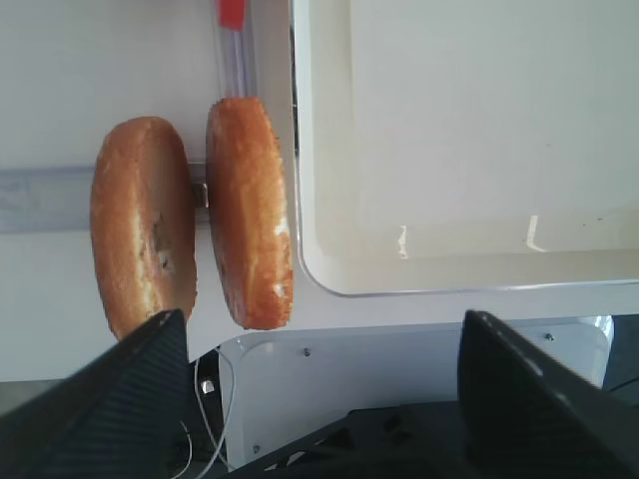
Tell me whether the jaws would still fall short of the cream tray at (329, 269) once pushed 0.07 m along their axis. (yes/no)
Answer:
Yes
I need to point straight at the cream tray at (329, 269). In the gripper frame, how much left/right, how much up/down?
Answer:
0.006 m to the right, then 0.055 m down
